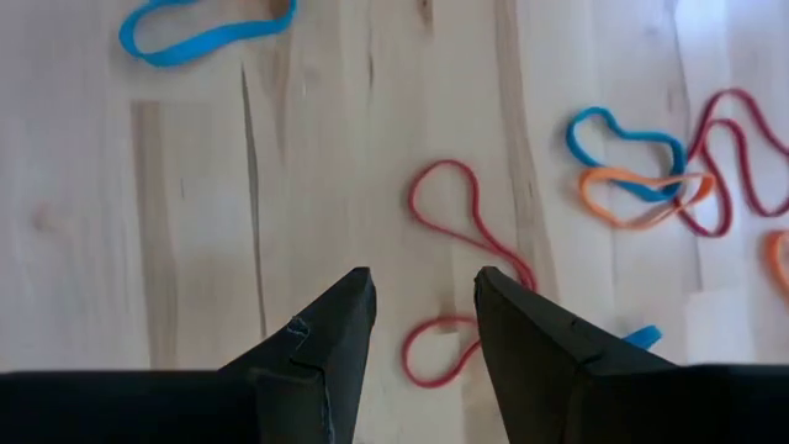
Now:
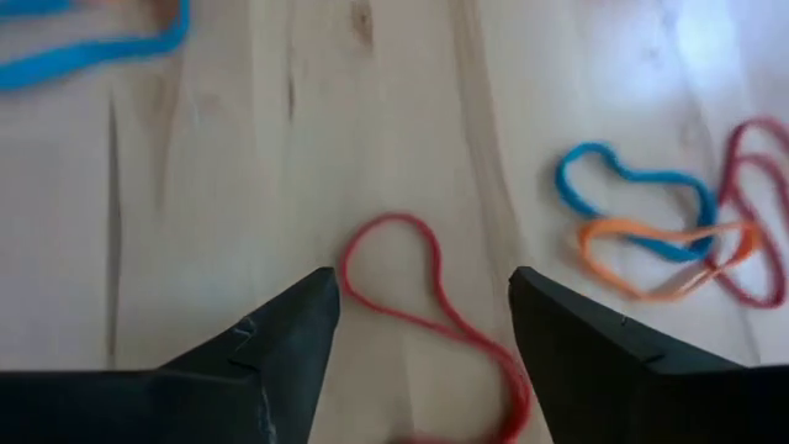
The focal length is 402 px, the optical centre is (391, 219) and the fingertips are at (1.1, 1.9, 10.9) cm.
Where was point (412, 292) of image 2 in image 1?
[458, 216]
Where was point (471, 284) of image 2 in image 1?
[500, 212]
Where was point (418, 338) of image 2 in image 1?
[461, 248]
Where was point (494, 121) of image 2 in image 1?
[522, 89]
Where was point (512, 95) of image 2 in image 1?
[537, 68]
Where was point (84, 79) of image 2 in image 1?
[223, 54]
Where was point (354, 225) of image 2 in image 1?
[416, 168]
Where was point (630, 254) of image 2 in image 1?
[616, 194]
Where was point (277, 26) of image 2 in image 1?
[360, 11]
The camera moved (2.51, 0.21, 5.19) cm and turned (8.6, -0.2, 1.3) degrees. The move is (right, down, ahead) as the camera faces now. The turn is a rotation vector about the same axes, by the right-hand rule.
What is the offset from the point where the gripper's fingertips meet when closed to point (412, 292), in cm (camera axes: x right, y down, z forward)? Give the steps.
Match in image 1: (458, 216)
Lens distortion: small
Without the rotation = (458, 216) rotated by (-8.6, 0.2, -1.3) degrees = (461, 275)
Parallax in x = 461 - 412 = 49 px
Pixels from centre = 461 - 391 = 70 px
Depth = (focal length * move right - pixels from centre * move ahead) / parallax = (402 * 2.51 - 70 * 5.19) / 49 = (1009.02 - 363.3) / 49 = 645.72 / 49 = 13.2 cm
Right of the camera = (x - centre x) * depth / focal length = (412 - 391) * 13.2 / 402 = 0.7 cm
Down from the camera = (y - centre y) * depth / focal length = (292 - 219) * 13.2 / 402 = 2.4 cm
From the fingertips = (right, down, depth) - fingertips = (0.7, 2.4, 13.2) - (1.1, 1.9, 10.9) = (-0.4, 0.5, 2.3) cm
Is that point where the fingertips would close? no
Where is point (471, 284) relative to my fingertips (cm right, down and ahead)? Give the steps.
Match in image 1: (500, 212)
Lens distortion: small
Without the rotation = (500, 212) rotated by (-8.6, 0.2, -1.3) degrees = (503, 270)
Parallax in x = 503 - 471 = 32 px
Pixels from centre = 503 - 391 = 112 px
Depth = (focal length * move right - pixels from centre * move ahead) / parallax = (402 * 2.51 - 112 * 5.19) / 32 = (1009.02 - 581.28) / 32 = 427.74 / 32 = 13.4 cm
Right of the camera = (x - centre x) * depth / focal length = (471 - 391) * 13.4 / 402 = 2.7 cm
Down from the camera = (y - centre y) * depth / focal length = (284 - 219) * 13.4 / 402 = 2.2 cm
From the fingertips = (right, down, depth) - fingertips = (2.7, 2.2, 13.4) - (1.1, 1.9, 10.9) = (1.6, 0.3, 2.5) cm
Is that point where the fingertips would close? no
